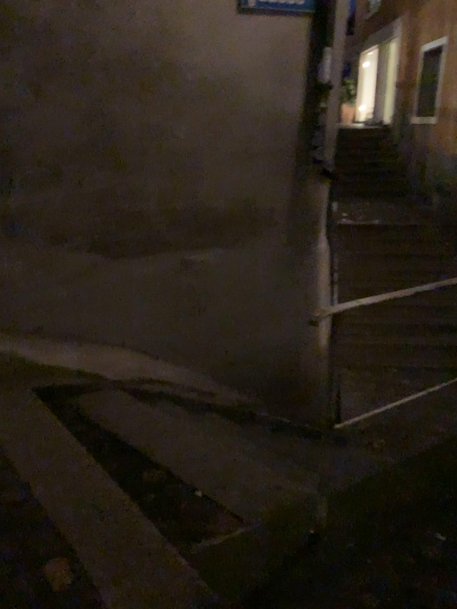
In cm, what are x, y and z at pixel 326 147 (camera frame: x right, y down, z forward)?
(66, -101, 343)

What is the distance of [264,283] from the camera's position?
3672 millimetres

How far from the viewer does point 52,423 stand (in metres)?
2.37

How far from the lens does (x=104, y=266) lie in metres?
3.33

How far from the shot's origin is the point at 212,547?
179 cm

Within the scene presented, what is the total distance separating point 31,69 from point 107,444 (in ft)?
6.81

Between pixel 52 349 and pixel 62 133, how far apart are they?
1.33 metres

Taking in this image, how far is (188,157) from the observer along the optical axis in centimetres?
322

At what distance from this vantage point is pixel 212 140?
10.6 feet

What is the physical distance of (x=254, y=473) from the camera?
2250 millimetres

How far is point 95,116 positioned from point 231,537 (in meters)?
2.38

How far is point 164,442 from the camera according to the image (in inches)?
95.6

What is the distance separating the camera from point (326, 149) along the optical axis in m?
3.44

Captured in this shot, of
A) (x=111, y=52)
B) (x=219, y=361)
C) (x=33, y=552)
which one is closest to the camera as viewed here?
(x=33, y=552)

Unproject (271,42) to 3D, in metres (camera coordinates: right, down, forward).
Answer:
(0.27, -1.54, 3.09)

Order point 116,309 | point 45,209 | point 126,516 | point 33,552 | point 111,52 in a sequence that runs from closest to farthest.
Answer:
point 33,552 → point 126,516 → point 111,52 → point 45,209 → point 116,309

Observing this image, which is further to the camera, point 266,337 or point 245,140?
point 266,337

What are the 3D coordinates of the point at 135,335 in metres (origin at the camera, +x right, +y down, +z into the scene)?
(-0.64, 0.26, 3.54)

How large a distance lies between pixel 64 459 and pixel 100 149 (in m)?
1.83

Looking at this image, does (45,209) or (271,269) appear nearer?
(45,209)

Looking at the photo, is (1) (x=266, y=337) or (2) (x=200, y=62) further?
(1) (x=266, y=337)

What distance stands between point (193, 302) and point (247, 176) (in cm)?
94

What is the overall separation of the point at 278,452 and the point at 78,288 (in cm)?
163
